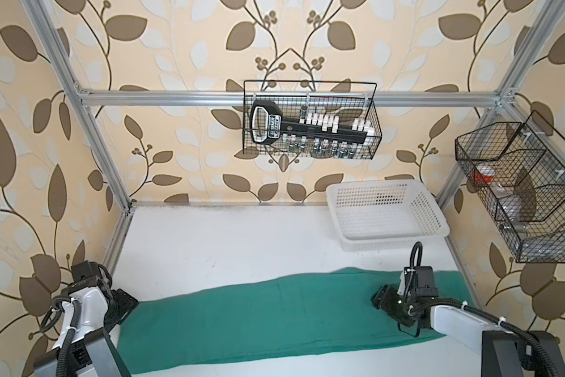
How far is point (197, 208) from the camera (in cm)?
122.2
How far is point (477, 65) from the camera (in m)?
0.877
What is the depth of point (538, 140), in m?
0.780
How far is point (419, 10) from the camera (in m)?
0.787
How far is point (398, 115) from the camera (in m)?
0.992
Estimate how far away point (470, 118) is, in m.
1.001
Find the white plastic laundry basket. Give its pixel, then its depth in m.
(367, 215), 1.195 m
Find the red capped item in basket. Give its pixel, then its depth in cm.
(482, 172), 89.0 cm
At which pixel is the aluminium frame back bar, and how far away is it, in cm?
(90, 98), 92.8 cm
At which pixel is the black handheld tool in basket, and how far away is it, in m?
(268, 123), 0.860 m
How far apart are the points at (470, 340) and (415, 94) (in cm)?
69.0
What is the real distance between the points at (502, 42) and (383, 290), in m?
0.701
